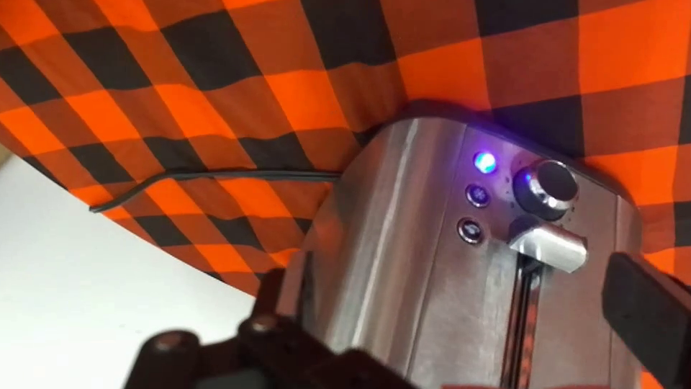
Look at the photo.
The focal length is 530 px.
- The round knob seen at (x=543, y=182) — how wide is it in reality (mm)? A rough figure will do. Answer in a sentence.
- Edge to edge, the round knob seen at (x=543, y=182) spans 25 millimeters.
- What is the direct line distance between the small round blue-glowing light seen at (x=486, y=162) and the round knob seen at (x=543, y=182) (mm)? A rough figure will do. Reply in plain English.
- Straight-line distance, the small round blue-glowing light seen at (x=486, y=162) to the round knob seen at (x=543, y=182): 25 millimeters.
